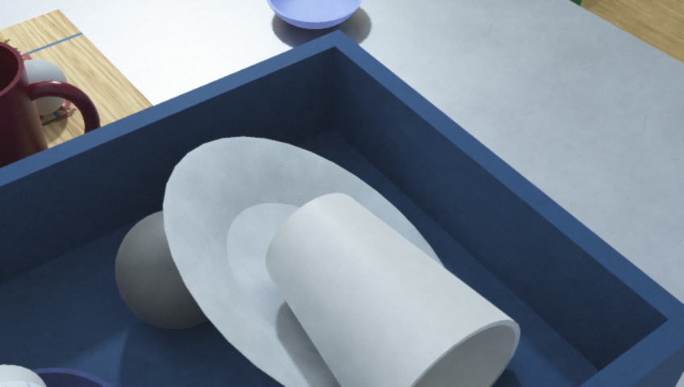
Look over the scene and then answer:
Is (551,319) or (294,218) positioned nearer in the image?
(294,218)

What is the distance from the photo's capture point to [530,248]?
49.2cm

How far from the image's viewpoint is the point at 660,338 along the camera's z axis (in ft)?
1.364

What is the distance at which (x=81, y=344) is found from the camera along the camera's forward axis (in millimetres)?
489

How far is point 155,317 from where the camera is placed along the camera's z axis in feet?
1.526

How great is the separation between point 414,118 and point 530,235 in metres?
0.103

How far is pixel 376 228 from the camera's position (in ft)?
1.345

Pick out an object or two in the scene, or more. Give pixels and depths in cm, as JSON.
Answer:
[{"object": "cup", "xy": [384, 302], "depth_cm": 37.5}]

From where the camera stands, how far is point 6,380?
0.404 meters

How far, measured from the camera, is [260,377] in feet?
1.566

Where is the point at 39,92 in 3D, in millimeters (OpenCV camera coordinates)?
(-181, -61, 523)

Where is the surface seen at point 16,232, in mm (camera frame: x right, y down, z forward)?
(-187, 22, 500)

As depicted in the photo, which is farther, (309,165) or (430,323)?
(309,165)

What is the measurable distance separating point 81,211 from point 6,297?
6.5cm

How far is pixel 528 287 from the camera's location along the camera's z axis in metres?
0.509

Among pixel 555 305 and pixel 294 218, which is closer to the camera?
pixel 294 218

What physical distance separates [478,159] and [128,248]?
0.202 meters

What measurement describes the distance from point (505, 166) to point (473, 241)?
0.201ft
